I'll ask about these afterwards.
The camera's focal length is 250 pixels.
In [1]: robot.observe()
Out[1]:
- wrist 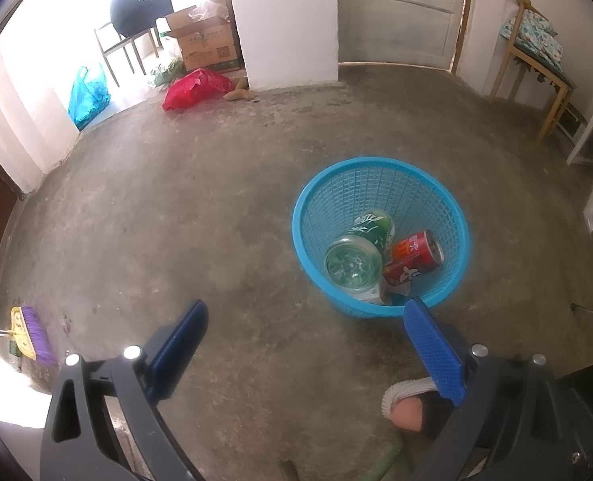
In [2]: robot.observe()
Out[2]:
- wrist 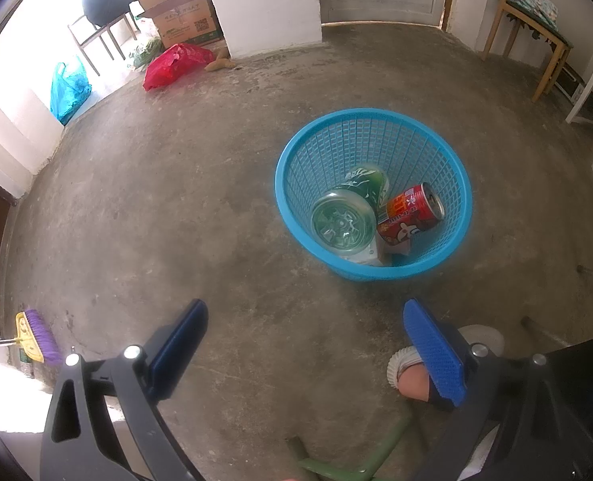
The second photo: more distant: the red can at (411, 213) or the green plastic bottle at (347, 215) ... The red can.
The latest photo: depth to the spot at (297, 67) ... 72.2 cm.
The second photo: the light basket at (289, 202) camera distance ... 28.7 cm.
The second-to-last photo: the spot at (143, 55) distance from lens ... 149.5 cm.
